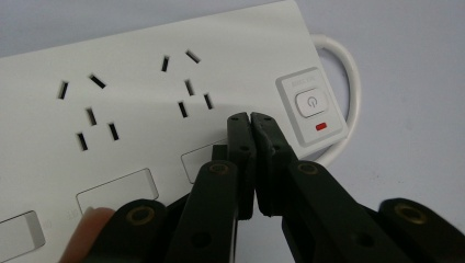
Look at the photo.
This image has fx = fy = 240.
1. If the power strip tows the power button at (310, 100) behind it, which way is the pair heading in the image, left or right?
Left.
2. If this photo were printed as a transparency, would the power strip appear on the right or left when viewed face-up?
Left.
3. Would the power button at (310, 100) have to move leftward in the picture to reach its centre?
Yes.
